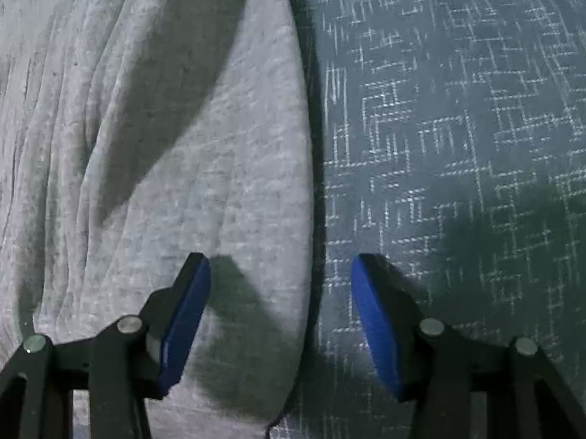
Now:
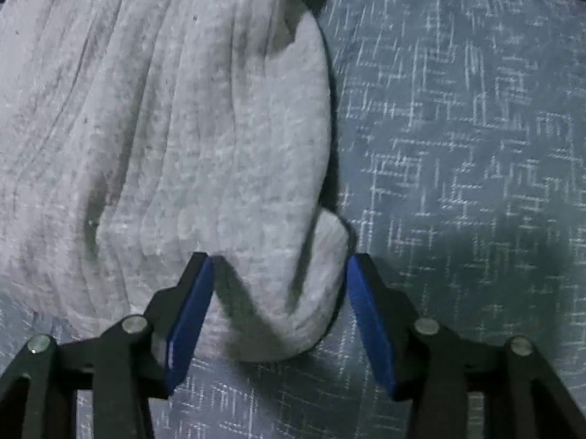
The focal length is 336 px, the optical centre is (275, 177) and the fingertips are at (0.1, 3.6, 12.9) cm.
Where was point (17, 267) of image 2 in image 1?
out of view
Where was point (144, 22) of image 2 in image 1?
[40, 136]
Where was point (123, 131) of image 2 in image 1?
[33, 243]
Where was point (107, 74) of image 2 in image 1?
[18, 192]
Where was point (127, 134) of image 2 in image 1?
[38, 245]
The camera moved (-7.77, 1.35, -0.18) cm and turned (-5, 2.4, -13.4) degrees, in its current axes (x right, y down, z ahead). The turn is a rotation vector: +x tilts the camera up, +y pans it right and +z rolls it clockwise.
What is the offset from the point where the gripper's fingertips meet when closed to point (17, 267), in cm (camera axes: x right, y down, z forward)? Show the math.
Match in image 1: out of view, so can't triangulate
Depth ≈ 16.3 cm
Right of the camera ≈ -16.6 cm
Down from the camera ≈ 5.9 cm
Offset = (right, down, depth) − fingertips = (-16.6, 5.9, 16.3) − (0.1, 3.6, 12.9) = (-16.7, 2.3, 3.4) cm
Between the fingers? no
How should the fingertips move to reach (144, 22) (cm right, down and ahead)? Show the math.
Match in image 1: (40, 136)
Lens distortion: too large to triangulate
Depth ≈ 18.3 cm
Right of the camera ≈ -8.3 cm
Down from the camera ≈ -9.7 cm
Offset = (right, down, depth) − fingertips = (-8.3, -9.7, 18.3) − (0.1, 3.6, 12.9) = (-8.4, -13.3, 5.4) cm
Between the fingers? no
